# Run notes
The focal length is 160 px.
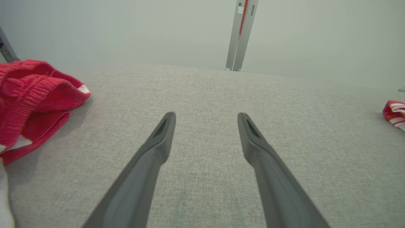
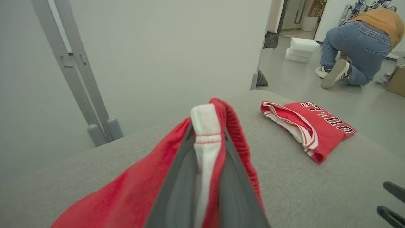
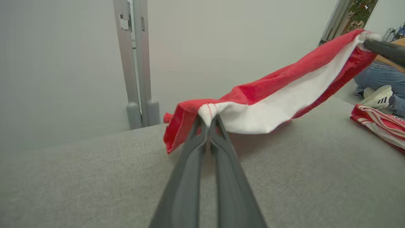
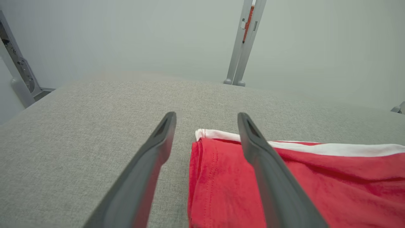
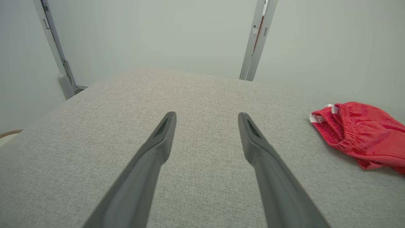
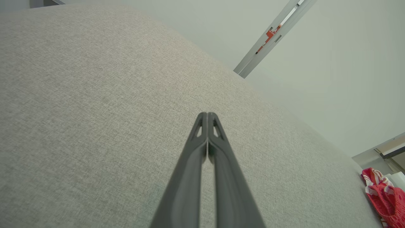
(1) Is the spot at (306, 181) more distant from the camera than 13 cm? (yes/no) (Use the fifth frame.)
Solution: yes
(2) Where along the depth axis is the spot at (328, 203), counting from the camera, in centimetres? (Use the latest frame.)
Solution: about 26.9 cm
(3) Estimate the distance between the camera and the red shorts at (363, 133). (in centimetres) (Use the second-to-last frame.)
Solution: about 23.0 cm
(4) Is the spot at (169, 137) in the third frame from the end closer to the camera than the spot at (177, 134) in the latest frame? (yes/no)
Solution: yes
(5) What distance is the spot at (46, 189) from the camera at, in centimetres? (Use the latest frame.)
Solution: about 11.3 cm
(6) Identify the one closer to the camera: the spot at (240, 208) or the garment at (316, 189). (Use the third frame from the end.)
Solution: the spot at (240, 208)
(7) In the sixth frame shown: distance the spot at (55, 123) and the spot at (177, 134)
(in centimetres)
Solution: about 12.3 cm
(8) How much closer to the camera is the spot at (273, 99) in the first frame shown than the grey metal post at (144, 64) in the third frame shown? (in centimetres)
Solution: 17.9 cm
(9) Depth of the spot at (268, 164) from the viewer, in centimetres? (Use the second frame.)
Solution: about 30.2 cm
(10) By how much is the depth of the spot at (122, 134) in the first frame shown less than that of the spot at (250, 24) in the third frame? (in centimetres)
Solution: 35.1 cm
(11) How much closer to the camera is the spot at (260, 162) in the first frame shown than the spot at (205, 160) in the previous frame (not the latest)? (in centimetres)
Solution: 14.8 cm
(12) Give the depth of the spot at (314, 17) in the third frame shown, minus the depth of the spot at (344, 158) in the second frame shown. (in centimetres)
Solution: 34.1 cm
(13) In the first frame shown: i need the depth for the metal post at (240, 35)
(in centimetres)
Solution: about 64.0 cm
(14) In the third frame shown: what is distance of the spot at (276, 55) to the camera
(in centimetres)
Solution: about 68.5 cm
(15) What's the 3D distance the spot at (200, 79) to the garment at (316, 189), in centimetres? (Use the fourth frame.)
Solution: about 64.3 cm
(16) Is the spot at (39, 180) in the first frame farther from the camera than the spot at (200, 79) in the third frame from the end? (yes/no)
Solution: no
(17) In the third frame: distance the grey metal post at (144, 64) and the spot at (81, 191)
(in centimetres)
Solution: about 37.5 cm
